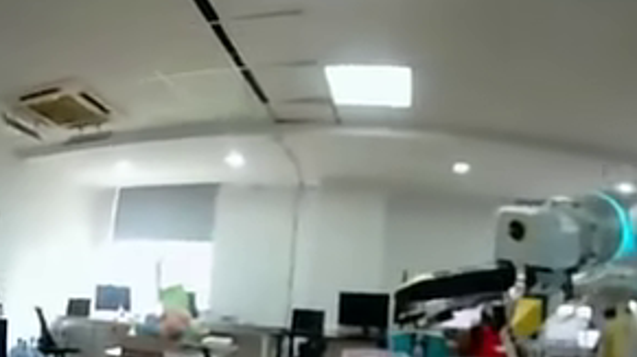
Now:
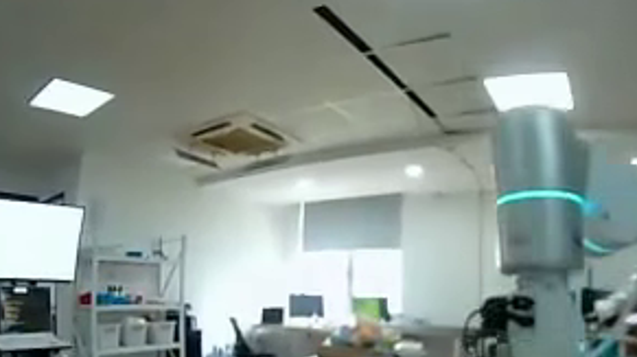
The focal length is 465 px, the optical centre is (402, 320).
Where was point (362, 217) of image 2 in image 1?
[176, 207]
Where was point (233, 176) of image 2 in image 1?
[53, 150]
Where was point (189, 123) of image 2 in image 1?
[21, 85]
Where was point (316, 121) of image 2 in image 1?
[145, 95]
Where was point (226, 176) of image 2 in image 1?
[47, 150]
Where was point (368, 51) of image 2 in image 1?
[215, 21]
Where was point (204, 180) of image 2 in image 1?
[25, 153]
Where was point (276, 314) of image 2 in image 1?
[83, 305]
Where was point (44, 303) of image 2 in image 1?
out of view
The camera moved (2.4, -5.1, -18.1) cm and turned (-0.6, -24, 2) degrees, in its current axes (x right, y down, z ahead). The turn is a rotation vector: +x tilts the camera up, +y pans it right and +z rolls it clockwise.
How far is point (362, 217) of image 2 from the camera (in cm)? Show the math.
In image 1: (176, 207)
Lens distortion: too large to triangulate
Estimated depth ≈ 546.5 cm
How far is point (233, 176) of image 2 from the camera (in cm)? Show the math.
In image 1: (53, 150)
Lens distortion: too large to triangulate
Estimated depth ≈ 490.4 cm
